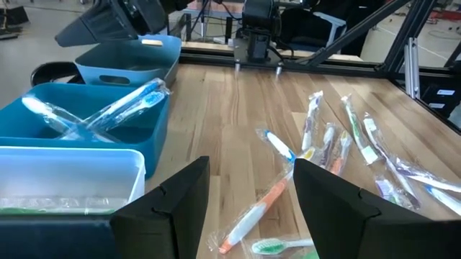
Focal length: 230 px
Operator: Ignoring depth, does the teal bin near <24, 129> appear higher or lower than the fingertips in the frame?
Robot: Higher
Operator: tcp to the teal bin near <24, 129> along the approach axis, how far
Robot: Around 18.3cm
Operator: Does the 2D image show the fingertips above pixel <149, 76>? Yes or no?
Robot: No
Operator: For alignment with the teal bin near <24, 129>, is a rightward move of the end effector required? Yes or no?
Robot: No
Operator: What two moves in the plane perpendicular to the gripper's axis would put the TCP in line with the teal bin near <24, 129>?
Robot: Left by 27.9cm / down by 4.5cm
